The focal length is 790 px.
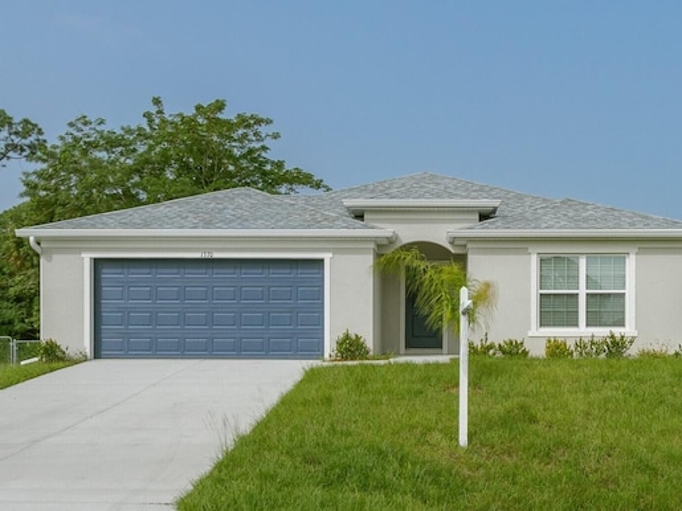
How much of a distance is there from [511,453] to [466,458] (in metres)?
0.58

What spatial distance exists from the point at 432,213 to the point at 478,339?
307 centimetres

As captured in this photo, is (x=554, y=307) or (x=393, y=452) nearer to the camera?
(x=393, y=452)

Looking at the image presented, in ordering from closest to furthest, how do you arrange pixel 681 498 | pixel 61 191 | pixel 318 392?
1. pixel 681 498
2. pixel 318 392
3. pixel 61 191

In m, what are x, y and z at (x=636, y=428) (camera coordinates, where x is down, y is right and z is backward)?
(1.96, 3.36, -8.87)

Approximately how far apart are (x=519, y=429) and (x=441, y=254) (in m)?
10.4

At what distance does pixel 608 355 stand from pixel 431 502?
10904mm

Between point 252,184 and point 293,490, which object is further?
point 252,184

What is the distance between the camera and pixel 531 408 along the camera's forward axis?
9730 mm

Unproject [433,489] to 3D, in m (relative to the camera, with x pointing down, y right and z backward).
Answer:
(1.99, 0.79, -6.72)

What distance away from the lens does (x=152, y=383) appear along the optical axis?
13.6 m

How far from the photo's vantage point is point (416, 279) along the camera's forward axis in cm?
1815

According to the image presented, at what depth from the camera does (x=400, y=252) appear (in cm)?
1738

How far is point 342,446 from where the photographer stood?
7.83 meters

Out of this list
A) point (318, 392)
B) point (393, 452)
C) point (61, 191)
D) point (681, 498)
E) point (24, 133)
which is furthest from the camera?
point (24, 133)

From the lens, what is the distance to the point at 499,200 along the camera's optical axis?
18.5m

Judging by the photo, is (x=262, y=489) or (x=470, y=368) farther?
(x=470, y=368)

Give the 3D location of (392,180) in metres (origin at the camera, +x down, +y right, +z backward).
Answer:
(-1.99, 1.38, -21.04)

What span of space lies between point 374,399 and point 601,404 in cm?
293

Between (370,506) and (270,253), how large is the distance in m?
11.0

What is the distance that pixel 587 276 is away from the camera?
55.0 ft

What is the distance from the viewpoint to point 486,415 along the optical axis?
368 inches

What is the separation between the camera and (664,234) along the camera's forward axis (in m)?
16.4
